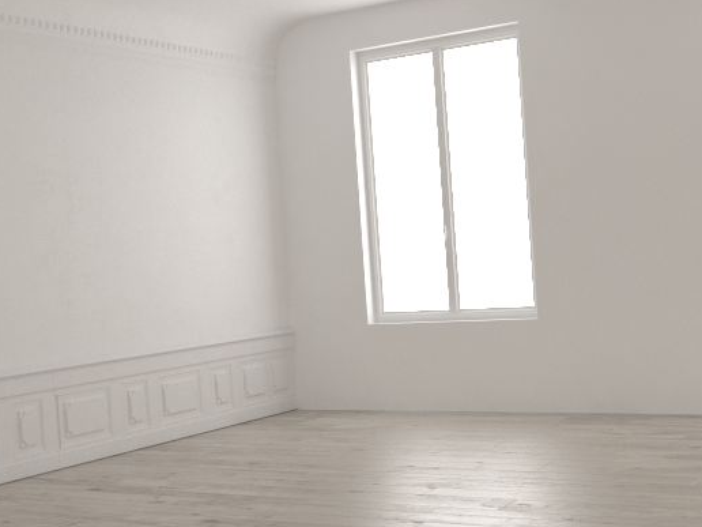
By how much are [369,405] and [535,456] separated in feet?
11.0

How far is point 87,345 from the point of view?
9.56 meters

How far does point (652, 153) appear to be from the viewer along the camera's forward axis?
1004 centimetres

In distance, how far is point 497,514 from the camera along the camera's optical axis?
6680 millimetres

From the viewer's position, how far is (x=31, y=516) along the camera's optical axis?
745 cm

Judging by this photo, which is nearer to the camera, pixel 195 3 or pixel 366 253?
pixel 195 3

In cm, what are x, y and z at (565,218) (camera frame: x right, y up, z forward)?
(186, 39, 1045)

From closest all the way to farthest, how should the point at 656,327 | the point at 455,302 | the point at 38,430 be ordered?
the point at 38,430 < the point at 656,327 < the point at 455,302

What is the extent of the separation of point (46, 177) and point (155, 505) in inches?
119

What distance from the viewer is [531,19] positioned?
10548mm

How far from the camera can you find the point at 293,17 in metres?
11.5

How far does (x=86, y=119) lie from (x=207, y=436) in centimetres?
293

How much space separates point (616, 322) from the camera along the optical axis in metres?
10.3

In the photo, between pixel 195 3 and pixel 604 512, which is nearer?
pixel 604 512

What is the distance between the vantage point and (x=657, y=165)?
10.0 m

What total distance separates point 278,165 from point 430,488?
5173 millimetres

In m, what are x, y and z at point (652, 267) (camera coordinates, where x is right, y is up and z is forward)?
(2.51, -0.03, 10.07)

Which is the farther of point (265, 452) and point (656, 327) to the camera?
point (656, 327)

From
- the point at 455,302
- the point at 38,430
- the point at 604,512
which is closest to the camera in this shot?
the point at 604,512

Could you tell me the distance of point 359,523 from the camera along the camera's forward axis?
666 centimetres

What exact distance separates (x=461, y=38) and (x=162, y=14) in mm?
2735

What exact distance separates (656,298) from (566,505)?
146 inches

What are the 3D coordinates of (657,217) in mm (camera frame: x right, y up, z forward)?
(2547, 384, 10034)
